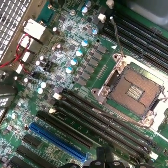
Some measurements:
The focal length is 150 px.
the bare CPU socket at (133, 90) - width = 2 inches
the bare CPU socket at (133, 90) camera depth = 8 inches
